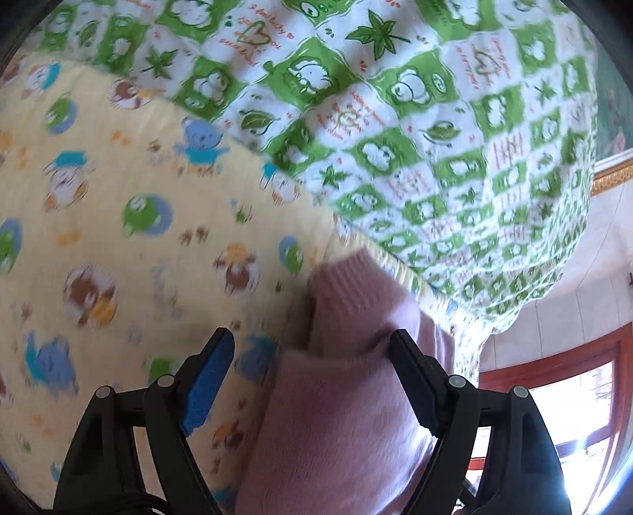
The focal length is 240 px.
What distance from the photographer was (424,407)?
0.069m

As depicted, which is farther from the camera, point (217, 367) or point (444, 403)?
point (217, 367)

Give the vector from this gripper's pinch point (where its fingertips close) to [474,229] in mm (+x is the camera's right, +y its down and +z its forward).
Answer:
(167, -71, 77)

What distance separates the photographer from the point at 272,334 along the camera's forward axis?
0.153 meters

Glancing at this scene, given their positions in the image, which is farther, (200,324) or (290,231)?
(290,231)

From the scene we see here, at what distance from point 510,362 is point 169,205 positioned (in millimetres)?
2515

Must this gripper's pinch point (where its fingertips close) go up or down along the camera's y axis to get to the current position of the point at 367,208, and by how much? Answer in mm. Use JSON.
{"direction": "up", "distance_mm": 83}

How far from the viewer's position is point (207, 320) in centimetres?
12.4

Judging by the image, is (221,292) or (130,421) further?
(221,292)

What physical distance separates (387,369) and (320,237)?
113mm

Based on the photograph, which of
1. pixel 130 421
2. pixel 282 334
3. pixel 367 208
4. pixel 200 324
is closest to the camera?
pixel 130 421

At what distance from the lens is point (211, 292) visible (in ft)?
0.416

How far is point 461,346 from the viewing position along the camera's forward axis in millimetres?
420

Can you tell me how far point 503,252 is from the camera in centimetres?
23.7

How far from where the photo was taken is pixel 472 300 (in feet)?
1.152

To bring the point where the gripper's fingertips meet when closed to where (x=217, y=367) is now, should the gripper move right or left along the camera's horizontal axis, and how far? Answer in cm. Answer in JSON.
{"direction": "left", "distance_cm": 3.9}

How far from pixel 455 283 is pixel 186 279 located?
1.116 ft

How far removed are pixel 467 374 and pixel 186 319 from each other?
62.3cm

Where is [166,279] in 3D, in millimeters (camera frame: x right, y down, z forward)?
(-74, 7, 109)

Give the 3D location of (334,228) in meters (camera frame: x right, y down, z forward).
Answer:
(0.019, -0.031, 0.204)

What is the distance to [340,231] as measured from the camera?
0.684ft

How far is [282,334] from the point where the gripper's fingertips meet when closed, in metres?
0.036

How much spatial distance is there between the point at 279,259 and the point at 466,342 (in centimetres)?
48.5

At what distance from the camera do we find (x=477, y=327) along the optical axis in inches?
17.43

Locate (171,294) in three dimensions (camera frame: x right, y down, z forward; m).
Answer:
(-0.072, 0.015, 0.110)

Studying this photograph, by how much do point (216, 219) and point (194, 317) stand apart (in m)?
0.057

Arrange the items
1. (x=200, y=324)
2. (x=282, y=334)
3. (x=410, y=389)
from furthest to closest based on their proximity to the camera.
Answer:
(x=282, y=334)
(x=200, y=324)
(x=410, y=389)
